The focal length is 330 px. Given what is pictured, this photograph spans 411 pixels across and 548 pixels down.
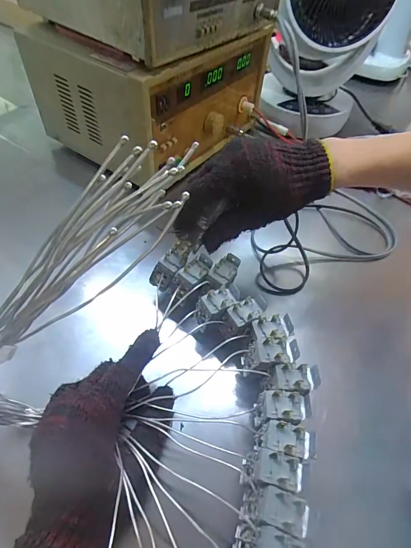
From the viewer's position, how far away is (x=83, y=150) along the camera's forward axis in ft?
1.795

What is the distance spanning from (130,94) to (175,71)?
70 mm

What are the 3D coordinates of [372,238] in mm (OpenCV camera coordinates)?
(257, -55, 514)

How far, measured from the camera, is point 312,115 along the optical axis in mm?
637

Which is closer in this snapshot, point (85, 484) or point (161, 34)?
point (85, 484)

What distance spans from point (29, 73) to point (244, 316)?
48.9 centimetres

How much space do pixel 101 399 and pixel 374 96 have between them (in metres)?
0.966

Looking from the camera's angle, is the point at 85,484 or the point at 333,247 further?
the point at 333,247

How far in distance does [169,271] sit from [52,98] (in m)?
0.357

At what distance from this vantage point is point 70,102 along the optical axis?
0.491 metres

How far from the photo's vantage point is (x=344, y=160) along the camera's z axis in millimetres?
328

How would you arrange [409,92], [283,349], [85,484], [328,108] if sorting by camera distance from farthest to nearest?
[409,92] → [328,108] → [283,349] → [85,484]

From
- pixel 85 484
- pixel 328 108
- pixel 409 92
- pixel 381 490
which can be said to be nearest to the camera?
pixel 85 484

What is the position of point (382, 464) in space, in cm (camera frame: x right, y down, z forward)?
(25.9, 27.8, 48.7)

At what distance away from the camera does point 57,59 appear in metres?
0.448

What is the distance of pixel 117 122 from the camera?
0.455 m

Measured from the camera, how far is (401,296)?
1.824ft

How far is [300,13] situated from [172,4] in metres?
0.351

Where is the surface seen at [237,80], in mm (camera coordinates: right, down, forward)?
(56, -340, 590)

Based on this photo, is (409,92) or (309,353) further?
(409,92)

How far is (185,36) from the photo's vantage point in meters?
0.400

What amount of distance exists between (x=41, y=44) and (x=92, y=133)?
4.77 inches

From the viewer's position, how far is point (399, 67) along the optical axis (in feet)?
2.841
